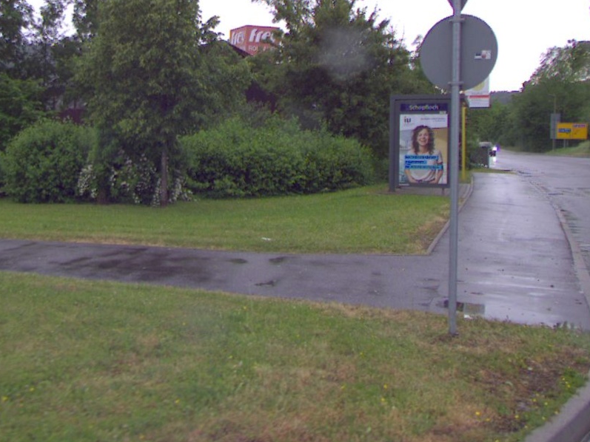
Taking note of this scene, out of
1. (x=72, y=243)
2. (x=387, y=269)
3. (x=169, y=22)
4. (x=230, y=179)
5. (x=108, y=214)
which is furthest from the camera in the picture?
(x=230, y=179)

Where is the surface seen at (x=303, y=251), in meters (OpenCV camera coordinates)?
(0.10, 0.43, 11.16)

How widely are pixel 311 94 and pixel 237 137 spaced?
20.5 feet

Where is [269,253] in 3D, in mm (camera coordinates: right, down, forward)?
(-389, 462, 10883)

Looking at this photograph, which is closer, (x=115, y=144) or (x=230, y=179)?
(x=115, y=144)

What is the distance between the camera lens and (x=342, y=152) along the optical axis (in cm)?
2383

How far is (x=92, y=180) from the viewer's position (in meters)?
18.3

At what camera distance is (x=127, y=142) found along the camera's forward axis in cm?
1858

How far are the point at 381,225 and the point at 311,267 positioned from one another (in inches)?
164

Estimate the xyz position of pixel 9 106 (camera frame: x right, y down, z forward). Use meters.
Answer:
(-10.37, -3.96, 25.34)

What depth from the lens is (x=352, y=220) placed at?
1435 cm

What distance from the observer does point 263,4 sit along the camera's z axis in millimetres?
41820

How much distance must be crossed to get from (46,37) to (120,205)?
18324 mm

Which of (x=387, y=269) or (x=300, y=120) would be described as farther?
(x=300, y=120)

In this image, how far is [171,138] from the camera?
19.1m

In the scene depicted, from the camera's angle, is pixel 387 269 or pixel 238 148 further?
pixel 238 148

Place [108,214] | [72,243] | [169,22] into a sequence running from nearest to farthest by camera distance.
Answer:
[72,243]
[108,214]
[169,22]

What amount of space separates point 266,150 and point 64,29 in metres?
17.3

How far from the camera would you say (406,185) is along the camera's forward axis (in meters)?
21.4

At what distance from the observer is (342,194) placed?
19.3 metres

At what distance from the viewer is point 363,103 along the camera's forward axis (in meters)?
27.8

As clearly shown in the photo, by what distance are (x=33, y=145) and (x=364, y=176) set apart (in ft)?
35.8

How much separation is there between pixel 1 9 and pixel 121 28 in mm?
16734
